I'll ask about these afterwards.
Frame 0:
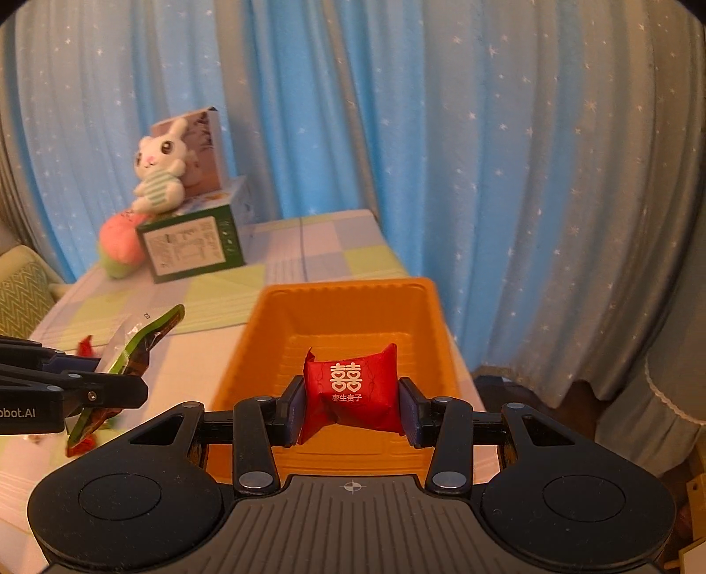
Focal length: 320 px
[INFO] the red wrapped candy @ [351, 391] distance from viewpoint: 0.128 metres
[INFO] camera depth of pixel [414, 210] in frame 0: 0.874 metres
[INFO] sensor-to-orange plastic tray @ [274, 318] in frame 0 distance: 0.406 metres
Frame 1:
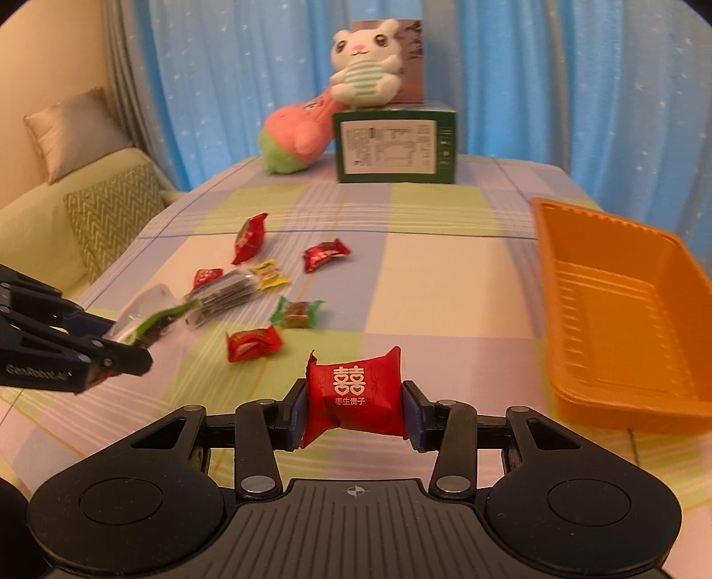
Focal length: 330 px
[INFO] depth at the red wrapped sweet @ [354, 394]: 0.127 metres
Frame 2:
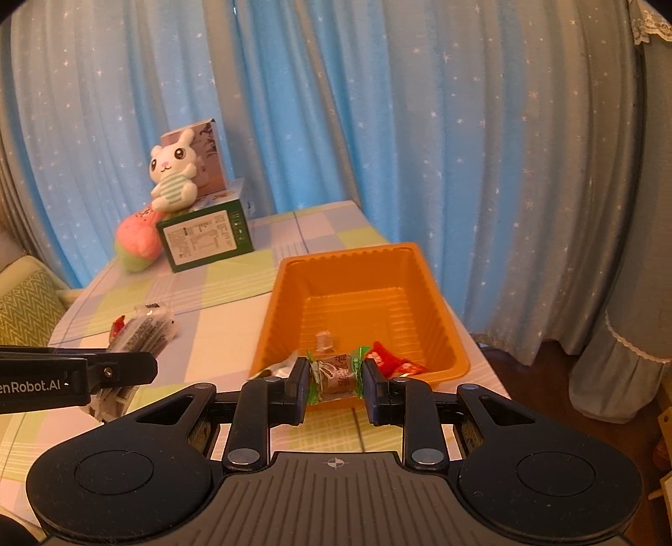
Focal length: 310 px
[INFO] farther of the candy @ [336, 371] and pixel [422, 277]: pixel [422, 277]
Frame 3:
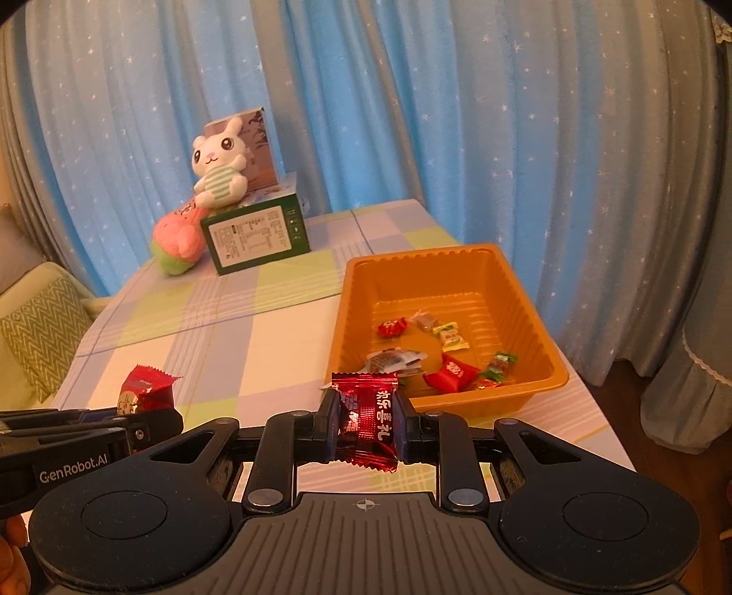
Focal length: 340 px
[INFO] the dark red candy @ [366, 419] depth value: 0.132 metres
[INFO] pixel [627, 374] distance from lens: 1.134 metres
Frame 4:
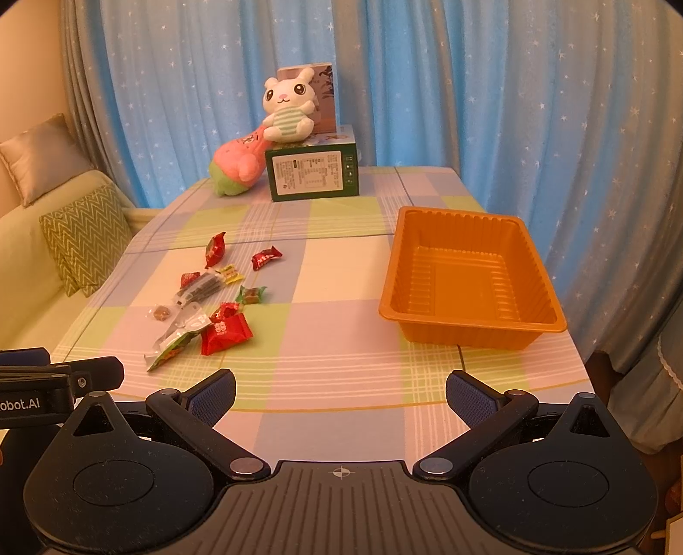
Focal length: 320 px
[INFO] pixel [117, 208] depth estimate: 1.197 metres
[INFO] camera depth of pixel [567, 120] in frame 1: 0.543 metres
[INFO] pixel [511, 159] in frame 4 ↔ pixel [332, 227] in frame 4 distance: 0.643 metres
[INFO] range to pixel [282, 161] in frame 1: 0.592 metres
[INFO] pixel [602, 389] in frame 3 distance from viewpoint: 1.125 metres
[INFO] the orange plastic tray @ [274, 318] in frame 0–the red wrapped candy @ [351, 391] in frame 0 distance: 0.294 metres
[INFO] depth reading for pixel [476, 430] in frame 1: 0.078 metres
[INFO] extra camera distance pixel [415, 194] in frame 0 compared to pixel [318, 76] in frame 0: 0.164 metres
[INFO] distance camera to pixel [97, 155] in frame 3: 0.894 metres
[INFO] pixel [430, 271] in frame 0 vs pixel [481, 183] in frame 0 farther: pixel [430, 271] in frame 0
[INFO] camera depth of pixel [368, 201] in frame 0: 0.790 metres
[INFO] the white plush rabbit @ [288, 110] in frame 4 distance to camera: 0.653 metres
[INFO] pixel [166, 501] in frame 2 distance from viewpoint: 0.040 metres
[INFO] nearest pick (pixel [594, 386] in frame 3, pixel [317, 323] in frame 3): pixel [317, 323] in frame 3
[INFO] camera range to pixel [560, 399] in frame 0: 1.041 metres
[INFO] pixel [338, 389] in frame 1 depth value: 0.128 metres
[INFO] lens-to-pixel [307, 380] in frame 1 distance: 0.133 metres
